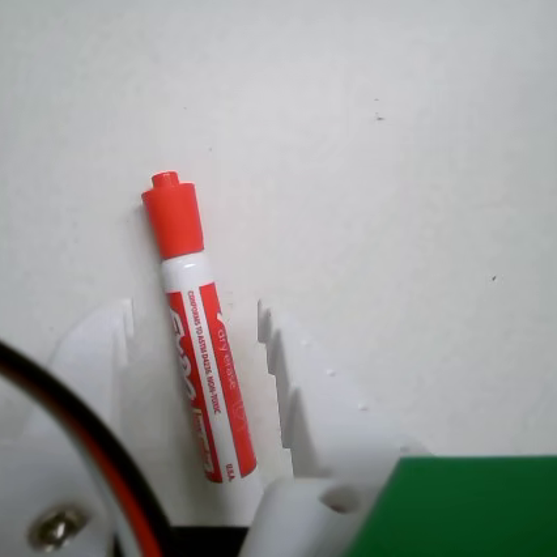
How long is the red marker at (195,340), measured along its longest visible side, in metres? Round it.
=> 0.11 m.
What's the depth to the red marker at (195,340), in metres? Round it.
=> 0.16 m.
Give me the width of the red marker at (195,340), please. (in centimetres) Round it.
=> 2 cm.
